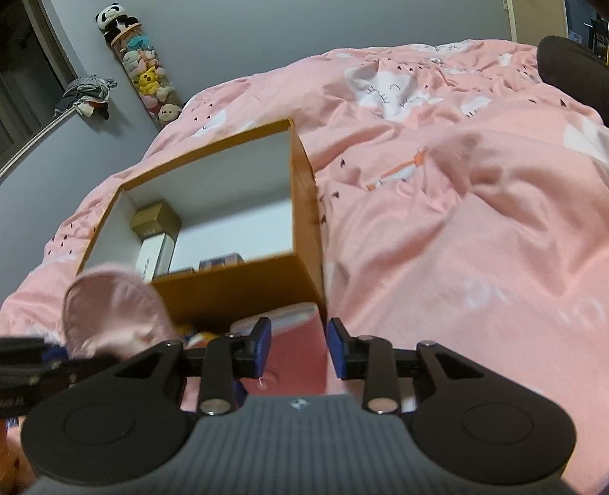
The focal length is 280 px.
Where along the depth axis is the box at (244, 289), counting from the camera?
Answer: 23.4 cm
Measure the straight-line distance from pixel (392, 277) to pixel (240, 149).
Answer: 26.1 cm
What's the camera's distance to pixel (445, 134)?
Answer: 22.5 cm
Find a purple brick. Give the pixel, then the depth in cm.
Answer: No purple brick in view, so I can't say.
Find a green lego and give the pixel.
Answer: This photo doesn't show any green lego.
